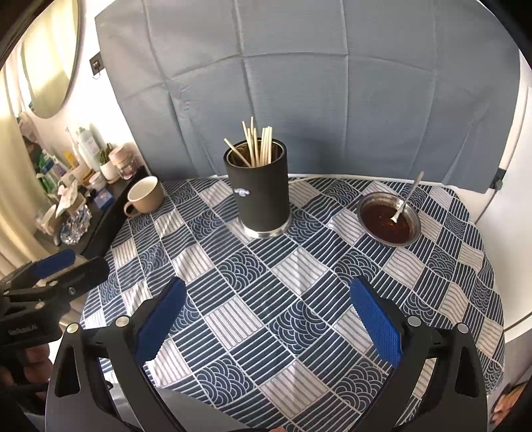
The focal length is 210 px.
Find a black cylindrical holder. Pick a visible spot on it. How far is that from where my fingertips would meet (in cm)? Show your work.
Where the fingertips would meet: pixel (267, 277), depth ≈ 12.9 cm
Black cylindrical holder: pixel (261, 188), depth ≈ 32.9 cm
Forward = object depth - fingertip depth = 32.9 - 12.9 = 20.0 cm
Right of the fingertips ≈ -0.8 cm
Down from the fingertips ≈ -9.0 cm
Distance = √(forward² + right² + down²) = √(20.0² + (-0.8)² + (-9.0)²) = 21.9 cm
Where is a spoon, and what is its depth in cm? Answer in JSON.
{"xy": [420, 176], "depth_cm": 37.6}
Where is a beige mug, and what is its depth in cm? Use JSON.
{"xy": [150, 186], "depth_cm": 50.5}
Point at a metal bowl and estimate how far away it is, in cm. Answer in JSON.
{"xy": [390, 200], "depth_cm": 39.7}
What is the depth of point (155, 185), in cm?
47.4
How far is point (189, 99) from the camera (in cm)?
39.1
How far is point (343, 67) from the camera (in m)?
0.295
